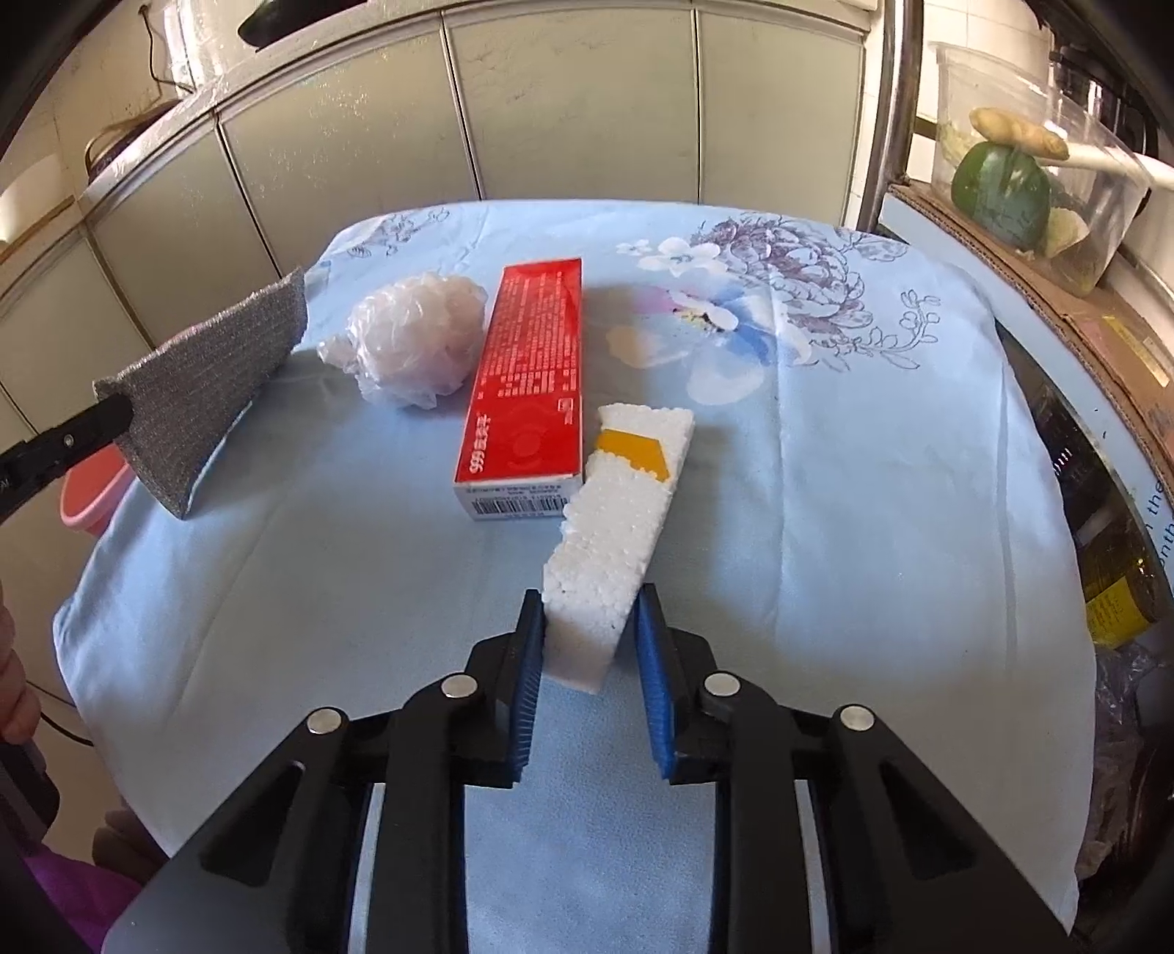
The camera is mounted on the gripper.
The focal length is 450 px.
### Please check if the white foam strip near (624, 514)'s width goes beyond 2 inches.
Nope.

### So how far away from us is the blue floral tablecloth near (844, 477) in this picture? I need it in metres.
0.150

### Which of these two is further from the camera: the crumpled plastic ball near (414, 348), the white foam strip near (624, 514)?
crumpled plastic ball

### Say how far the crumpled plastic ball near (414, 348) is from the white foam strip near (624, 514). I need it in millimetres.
98

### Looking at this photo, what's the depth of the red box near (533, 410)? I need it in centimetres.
15.0

